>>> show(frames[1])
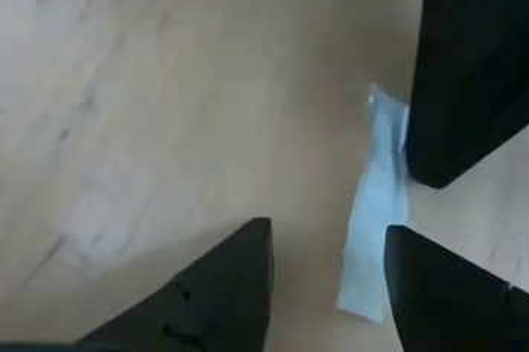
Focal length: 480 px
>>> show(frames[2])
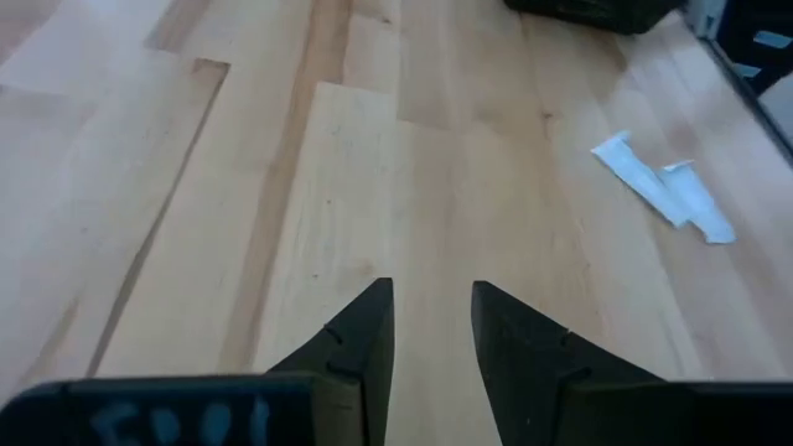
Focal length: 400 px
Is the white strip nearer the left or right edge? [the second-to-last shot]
right
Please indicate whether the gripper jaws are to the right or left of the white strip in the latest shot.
left
